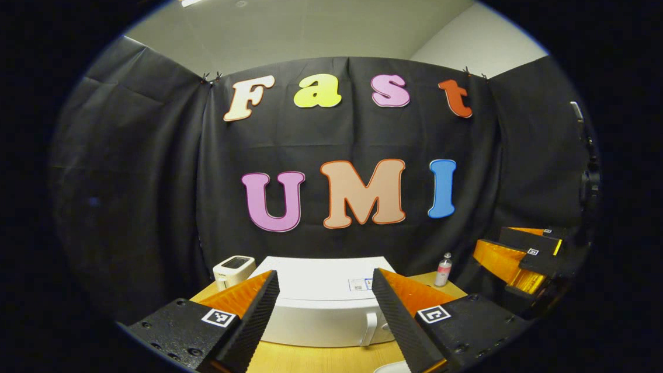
Operator: Estimate the extra distance from the camera to the spot at 218,268 compared with the microwave at 323,310.
[1] 23.2 centimetres
[2] 44.0 centimetres
[3] 12.3 centimetres
Robot: 1
Operator: How far off is the spot at 356,143 from whoever took this picture?
[1] 77.0 centimetres
[2] 46.2 centimetres
Robot: 1
Operator: what is distance of the spot at 386,138 to the camera
[1] 44.6 centimetres
[2] 75.5 centimetres
Robot: 2
Operator: I need to know: is the spot at 395,292 nearer the camera than the spot at 240,93 is?
[1] No
[2] Yes
Robot: 2
Operator: Is the spot at 482,157 further away from the camera than the spot at 321,65?
[1] No
[2] Yes
Robot: 1
